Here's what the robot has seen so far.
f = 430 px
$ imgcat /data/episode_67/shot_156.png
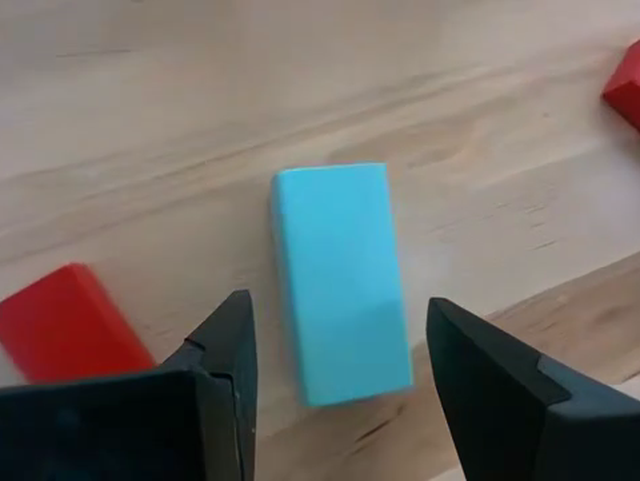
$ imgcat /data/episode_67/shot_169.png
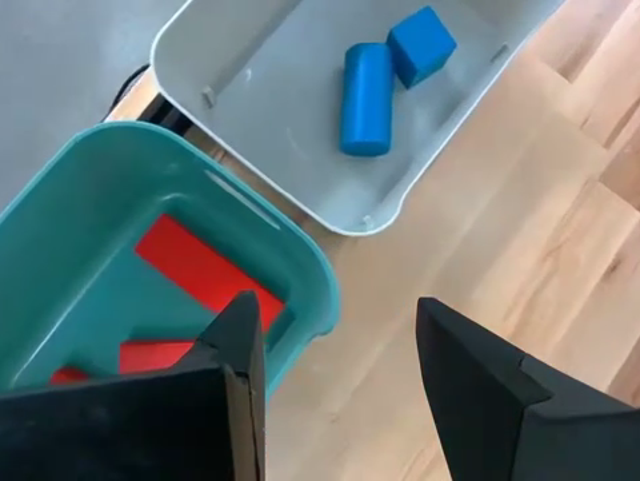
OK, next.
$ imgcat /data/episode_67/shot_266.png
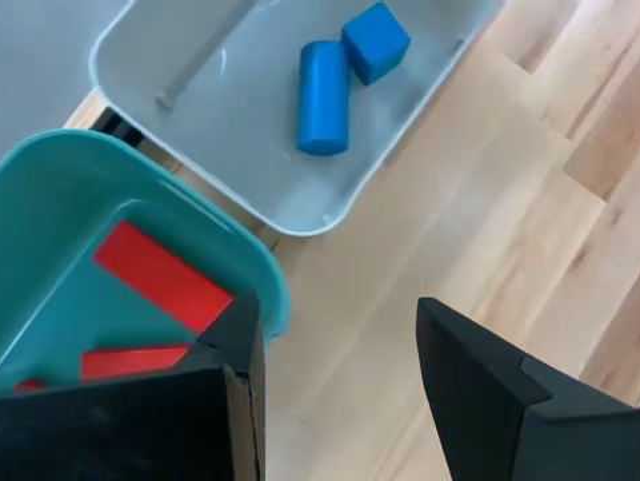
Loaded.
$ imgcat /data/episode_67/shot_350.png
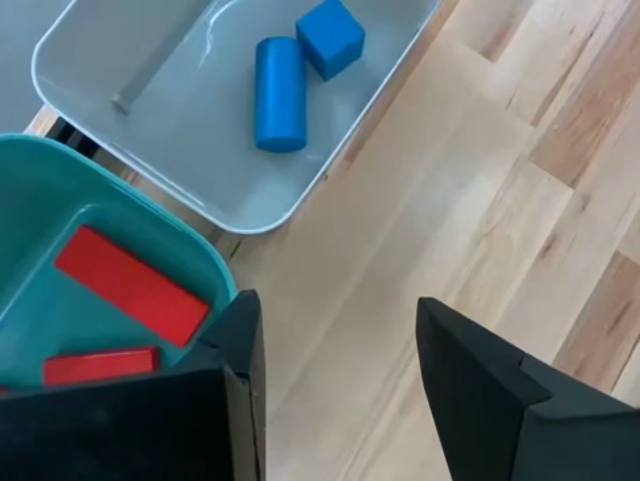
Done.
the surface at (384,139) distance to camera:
27.9 cm
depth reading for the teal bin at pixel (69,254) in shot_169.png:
24.9 cm
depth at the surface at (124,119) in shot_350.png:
27.1 cm
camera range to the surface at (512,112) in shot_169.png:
28.4 cm
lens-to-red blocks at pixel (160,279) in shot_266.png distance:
25.6 cm
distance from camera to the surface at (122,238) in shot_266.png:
25.7 cm
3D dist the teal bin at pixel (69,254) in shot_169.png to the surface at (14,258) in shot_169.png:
3.3 cm
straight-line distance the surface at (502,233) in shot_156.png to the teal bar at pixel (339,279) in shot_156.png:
7.0 cm
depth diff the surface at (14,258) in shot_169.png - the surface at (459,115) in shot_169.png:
-4.8 cm
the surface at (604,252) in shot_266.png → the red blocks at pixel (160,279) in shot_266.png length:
28.4 cm
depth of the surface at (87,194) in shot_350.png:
26.1 cm
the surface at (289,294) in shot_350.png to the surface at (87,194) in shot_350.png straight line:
13.4 cm
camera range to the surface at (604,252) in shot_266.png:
27.8 cm
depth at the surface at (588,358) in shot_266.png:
27.1 cm
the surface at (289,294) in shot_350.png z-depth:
27.0 cm
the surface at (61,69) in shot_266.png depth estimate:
29.6 cm
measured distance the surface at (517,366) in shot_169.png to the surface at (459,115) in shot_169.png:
22.6 cm
